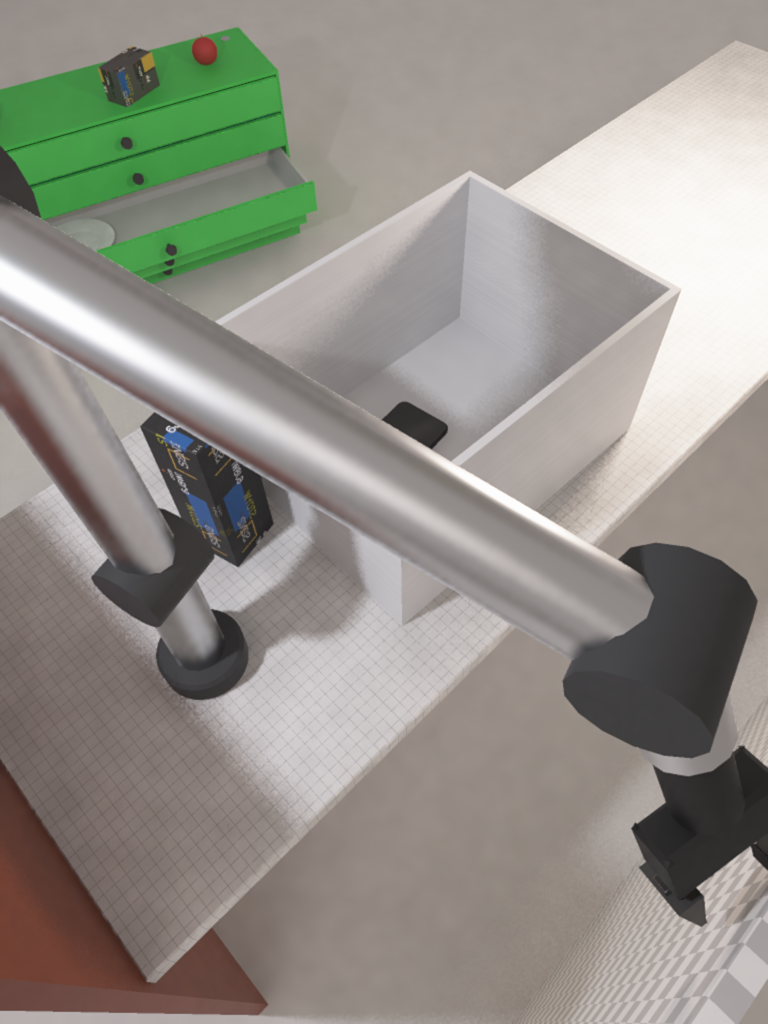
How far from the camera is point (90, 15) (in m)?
3.068

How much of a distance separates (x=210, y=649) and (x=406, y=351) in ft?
1.660

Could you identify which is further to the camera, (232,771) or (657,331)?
(657,331)

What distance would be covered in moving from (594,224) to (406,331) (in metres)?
0.416

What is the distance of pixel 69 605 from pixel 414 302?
558 millimetres

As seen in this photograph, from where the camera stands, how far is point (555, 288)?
89.8 centimetres

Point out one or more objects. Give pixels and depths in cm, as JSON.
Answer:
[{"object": "box", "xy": [210, 489], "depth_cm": 73.2}]

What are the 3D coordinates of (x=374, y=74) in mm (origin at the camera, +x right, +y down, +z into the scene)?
(-35, -1595, 2742)

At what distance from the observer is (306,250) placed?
218.6 cm

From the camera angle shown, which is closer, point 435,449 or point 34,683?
point 34,683

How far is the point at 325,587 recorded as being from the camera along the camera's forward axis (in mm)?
840

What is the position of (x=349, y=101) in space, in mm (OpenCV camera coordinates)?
(-121, -1442, 2641)

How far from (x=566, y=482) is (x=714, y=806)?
0.542m

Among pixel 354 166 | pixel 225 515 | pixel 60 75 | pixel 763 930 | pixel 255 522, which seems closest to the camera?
pixel 763 930

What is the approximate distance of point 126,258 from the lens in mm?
1818

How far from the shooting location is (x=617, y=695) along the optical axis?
0.334 m

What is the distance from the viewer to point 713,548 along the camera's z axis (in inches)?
62.72

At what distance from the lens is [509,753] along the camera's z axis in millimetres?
1365
